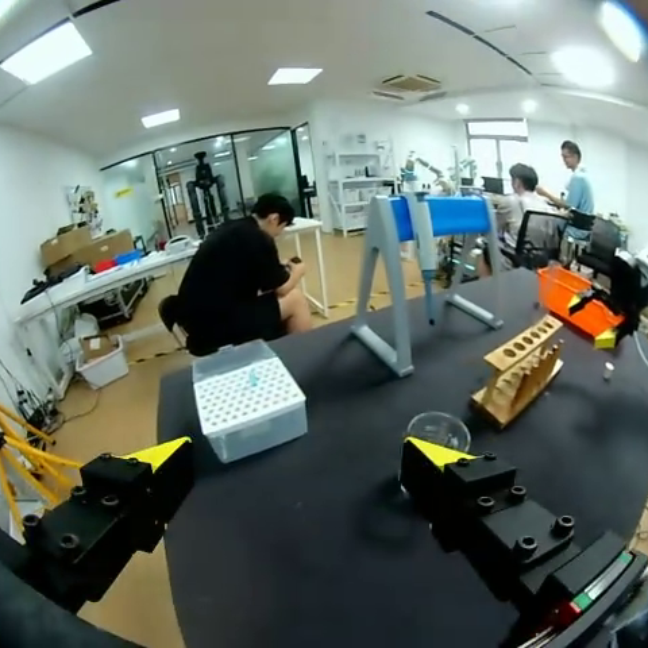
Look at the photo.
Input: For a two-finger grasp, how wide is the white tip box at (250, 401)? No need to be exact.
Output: 5 inches
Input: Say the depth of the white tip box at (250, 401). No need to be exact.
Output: 13 inches
